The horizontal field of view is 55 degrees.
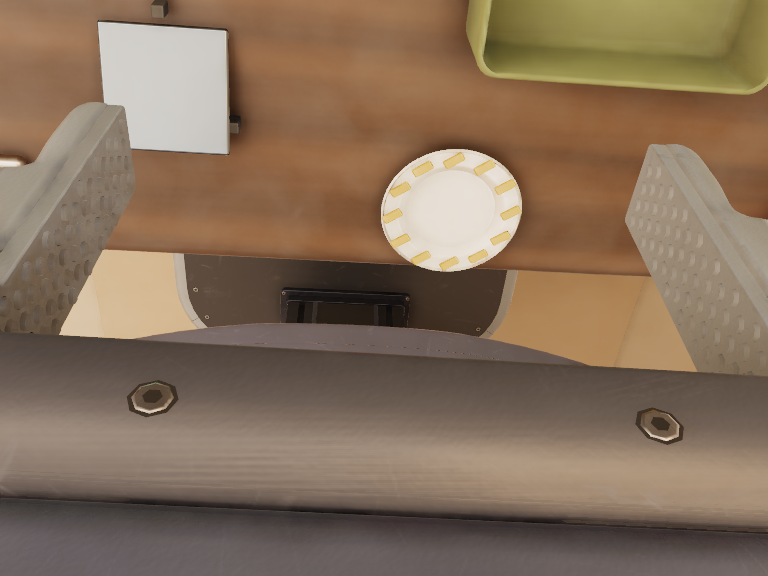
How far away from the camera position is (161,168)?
38.6 cm

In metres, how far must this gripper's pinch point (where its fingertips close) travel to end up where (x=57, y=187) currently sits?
0.068

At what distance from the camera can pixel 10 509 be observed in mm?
60

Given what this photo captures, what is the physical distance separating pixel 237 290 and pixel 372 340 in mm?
543

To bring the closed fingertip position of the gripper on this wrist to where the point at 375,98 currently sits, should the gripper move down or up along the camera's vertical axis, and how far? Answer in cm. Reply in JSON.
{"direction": "up", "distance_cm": 6.7}

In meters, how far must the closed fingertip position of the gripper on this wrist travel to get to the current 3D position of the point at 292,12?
0.209

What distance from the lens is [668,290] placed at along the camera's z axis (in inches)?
5.65

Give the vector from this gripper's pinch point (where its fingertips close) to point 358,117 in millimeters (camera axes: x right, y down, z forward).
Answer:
(-14, -59, 210)

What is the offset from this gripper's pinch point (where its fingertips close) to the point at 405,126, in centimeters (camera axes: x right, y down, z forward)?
(1.0, -5.5, 21.3)

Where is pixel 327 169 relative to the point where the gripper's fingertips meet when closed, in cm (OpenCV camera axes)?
(-3.1, -3.6, 22.7)

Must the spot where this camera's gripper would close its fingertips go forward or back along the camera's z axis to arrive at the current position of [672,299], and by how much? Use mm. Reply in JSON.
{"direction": "back", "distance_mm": 21}

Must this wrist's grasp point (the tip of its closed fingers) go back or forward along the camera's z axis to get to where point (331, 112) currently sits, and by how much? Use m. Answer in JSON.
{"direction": "forward", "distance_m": 0.208}

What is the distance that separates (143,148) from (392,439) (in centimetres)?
32.6

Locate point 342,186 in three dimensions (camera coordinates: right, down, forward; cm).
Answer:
(-2.2, -5.5, 39.5)

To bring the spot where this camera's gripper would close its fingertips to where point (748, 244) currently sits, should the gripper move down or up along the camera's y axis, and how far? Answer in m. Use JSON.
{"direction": "down", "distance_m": 0.020}

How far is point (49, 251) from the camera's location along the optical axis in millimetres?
119

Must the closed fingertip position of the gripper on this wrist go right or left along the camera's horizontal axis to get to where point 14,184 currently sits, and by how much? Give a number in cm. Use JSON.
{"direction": "left", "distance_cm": 6.3}

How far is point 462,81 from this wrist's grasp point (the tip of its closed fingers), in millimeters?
217

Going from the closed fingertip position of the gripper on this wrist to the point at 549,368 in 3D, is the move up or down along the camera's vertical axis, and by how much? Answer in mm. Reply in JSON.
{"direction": "down", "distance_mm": 36}

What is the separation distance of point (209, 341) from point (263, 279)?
50.2cm
